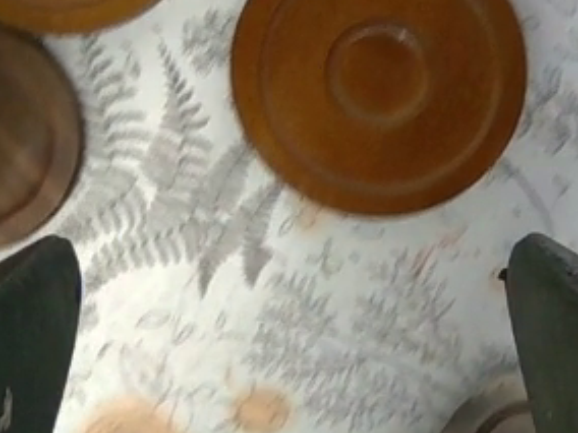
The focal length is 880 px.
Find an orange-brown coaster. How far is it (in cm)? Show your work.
Position in the image: (381, 62)
Edges: (233, 69), (526, 69)
Size in the image = 526 - 233 = 293 px
True size ≈ 10.8 cm
Depth = focal length * true size / size in the image = 880 * 10.8 / 293 = 32.4 cm
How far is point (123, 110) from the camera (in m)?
0.338
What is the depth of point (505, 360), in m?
0.339
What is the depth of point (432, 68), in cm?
32.7
